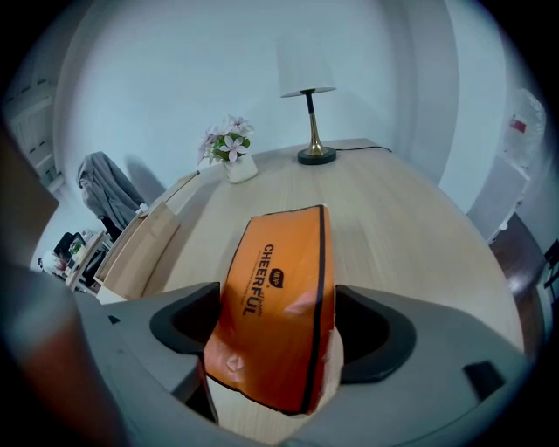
- Is point x=204, y=142 more distant from the camera than 0.2m? (Y/N)
- Y.
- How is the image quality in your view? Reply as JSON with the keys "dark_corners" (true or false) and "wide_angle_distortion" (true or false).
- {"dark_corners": true, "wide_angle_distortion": true}
- Which is closer to the camera if you compare point x=215, y=324 and point x=162, y=251?
- Point x=215, y=324.
- Depth estimate for point x=162, y=233, please.
- 0.255m.
- How far from the camera would you say the tissue pack at x=280, y=287 is?
- 0.087m.
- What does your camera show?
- A gripper holds an orange packet printed with the word CHEERFUL over a light wooden table, with a lamp and a pot of flowers behind it.
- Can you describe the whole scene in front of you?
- Your gripper's two jaws are on either side of an orange packet with dark edges, above a pale wood-coloured table. At the back of the table are a white-shaded lamp and a white pot of pink and white flowers, against a plain pale wall. A box-like wooden or cardboard object is at the left, with grey fabric hanging beyond it.
